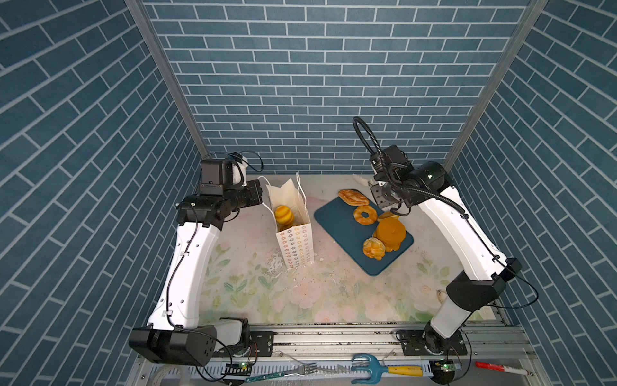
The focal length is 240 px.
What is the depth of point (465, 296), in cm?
47.1
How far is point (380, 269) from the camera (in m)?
0.909
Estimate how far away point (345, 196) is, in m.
1.094
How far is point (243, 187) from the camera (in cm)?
62.1
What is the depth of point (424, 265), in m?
0.933
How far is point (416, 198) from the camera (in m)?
0.476
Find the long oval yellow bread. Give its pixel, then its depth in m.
(284, 217), 0.897 m
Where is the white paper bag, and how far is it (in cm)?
(293, 228), 72.9 cm
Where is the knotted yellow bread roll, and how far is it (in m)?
(373, 247), 0.893 m
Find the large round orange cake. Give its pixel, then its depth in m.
(391, 231), 0.923 m
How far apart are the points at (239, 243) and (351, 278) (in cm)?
47.5
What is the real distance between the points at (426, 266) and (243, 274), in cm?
71.6
